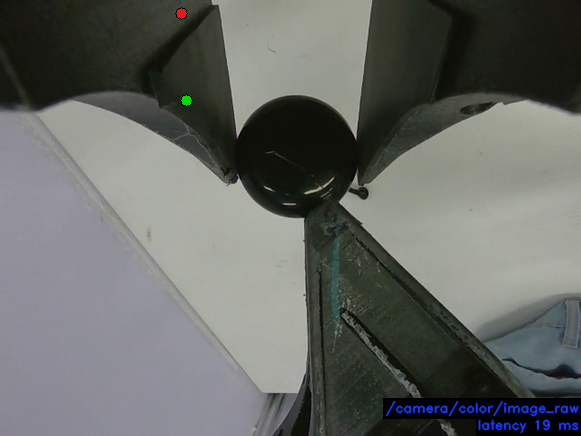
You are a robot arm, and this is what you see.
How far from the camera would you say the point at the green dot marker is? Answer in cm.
7.9
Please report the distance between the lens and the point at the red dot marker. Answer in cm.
7.8
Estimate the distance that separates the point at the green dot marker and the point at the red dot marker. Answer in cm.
1.9
